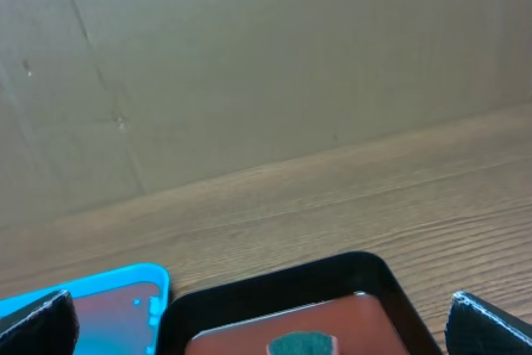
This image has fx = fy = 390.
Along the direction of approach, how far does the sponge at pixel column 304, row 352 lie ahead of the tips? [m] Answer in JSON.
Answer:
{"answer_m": 0.119}
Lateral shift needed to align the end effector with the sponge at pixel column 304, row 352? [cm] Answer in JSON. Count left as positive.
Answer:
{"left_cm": -3.0}
